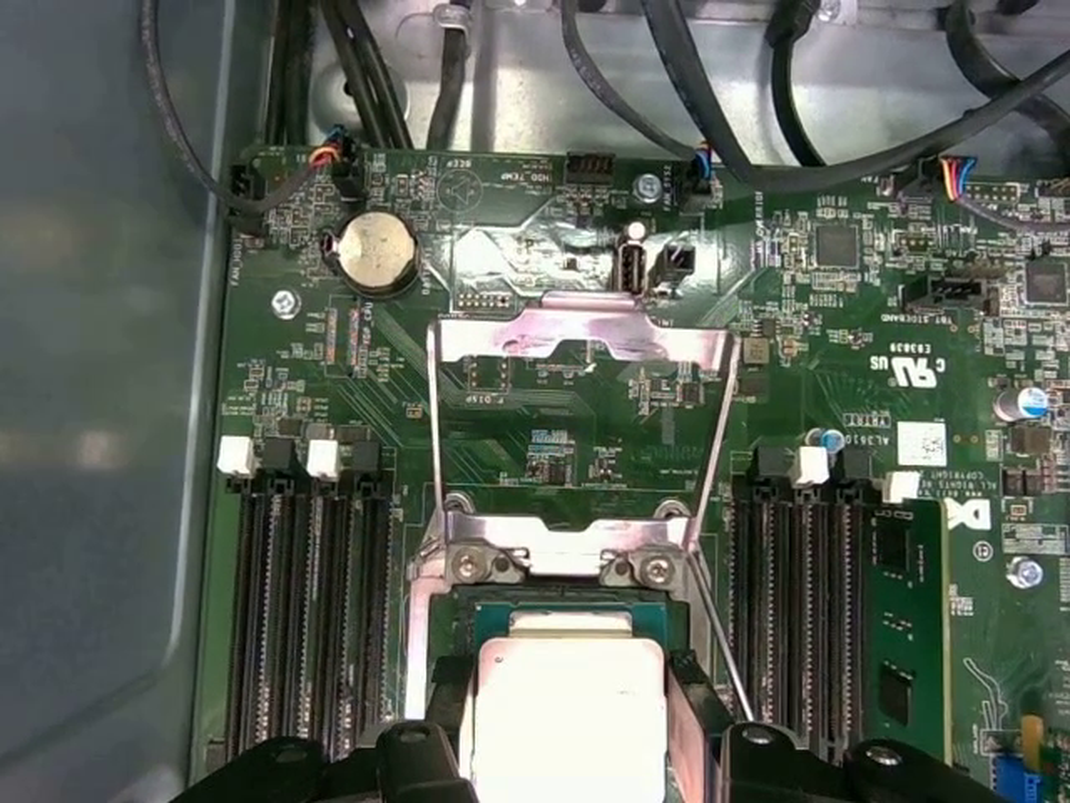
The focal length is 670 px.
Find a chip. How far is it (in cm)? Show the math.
Pixel: (838, 241)
Opposite edges: (816, 245), (858, 245)
Size in pixels = 858 - 816 = 42 px
Actual size ≈ 1.2 cm
Distance = focal length × actual size / size in pixels = 670 × 1.2 / 42 = 19.1 cm
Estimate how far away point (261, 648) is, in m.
0.162
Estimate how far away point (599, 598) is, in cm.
15.7
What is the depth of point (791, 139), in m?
0.188
